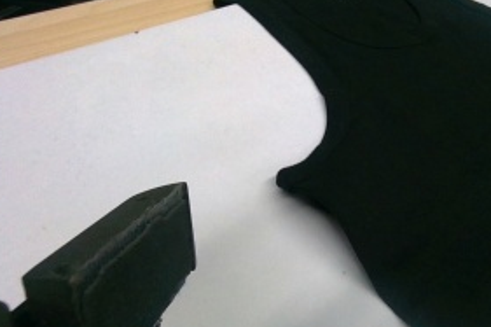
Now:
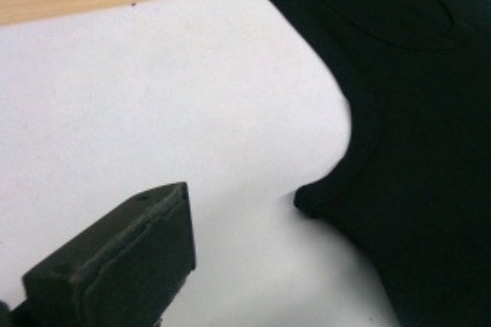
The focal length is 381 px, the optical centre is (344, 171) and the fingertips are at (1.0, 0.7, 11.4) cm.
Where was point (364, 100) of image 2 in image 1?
[337, 95]
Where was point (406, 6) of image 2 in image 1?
[376, 9]
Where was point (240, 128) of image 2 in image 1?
[230, 127]
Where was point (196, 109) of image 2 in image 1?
[192, 114]
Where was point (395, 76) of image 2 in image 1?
[366, 72]
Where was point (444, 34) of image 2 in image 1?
[412, 31]
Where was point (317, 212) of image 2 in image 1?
[295, 188]
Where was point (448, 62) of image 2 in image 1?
[415, 56]
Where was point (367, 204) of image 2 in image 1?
[339, 180]
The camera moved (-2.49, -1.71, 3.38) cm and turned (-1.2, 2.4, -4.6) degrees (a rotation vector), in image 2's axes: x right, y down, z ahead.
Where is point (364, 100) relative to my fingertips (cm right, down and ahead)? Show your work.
In image 1: (337, 95)
Lens distortion: small
With the camera's turn undone = (337, 95) rotated by (1.2, -2.4, 4.6) degrees = (327, 86)
Disparity in x = 327 − 364 = -37 px
Pixels from centre = 327 − 344 = -17 px
Depth = (focal length × move right − pixels from centre × move ahead) ÷ disparity = (381 × (-2.49) − (-17) × 3.38) ÷ (-37) = (-948.69 − (-57.46)) ÷ (-37) = -891.23 ÷ (-37) = 24.1 cm
Right of the camera = (x − centre x) × depth ÷ focal length = (364 − 344) × 24.1 ÷ 381 = 1.3 cm
Down from the camera = (y − centre y) × depth ÷ focal length = (100 − 171) × 24.1 ÷ 381 = -4.5 cm
Offset = (right, down, depth) − fingertips = (1.3, -4.5, 24.1) − (1.0, 0.7, 11.4) = (0.3, -5.2, 12.7) cm
Between the fingers? no
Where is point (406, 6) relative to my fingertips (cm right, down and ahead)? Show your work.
In image 1: (376, 9)
Lens distortion: small
With the camera's turn undone = (376, 9) rotated by (1.2, -2.4, 4.6) degrees = (373, 3)
Disparity in x = 373 − 406 = -33 px
Pixels from centre = 373 − 344 = 29 px
Depth = (focal length × move right − pixels from centre × move ahead) ÷ disparity = (381 × (-2.49) − 29 × 3.38) ÷ (-33) = (-948.69 − 98.02) ÷ (-33) = -1046.71 ÷ (-33) = 31.7 cm
Right of the camera = (x − centre x) × depth ÷ focal length = (406 − 344) × 31.7 ÷ 381 = 5.2 cm
Down from the camera = (y − centre y) × depth ÷ focal length = (6 − 171) × 31.7 ÷ 381 = -13.7 cm
Offset = (right, down, depth) − fingertips = (5.2, -13.7, 31.7) − (1.0, 0.7, 11.4) = (4.2, -14.4, 20.3) cm
Between the fingers? no
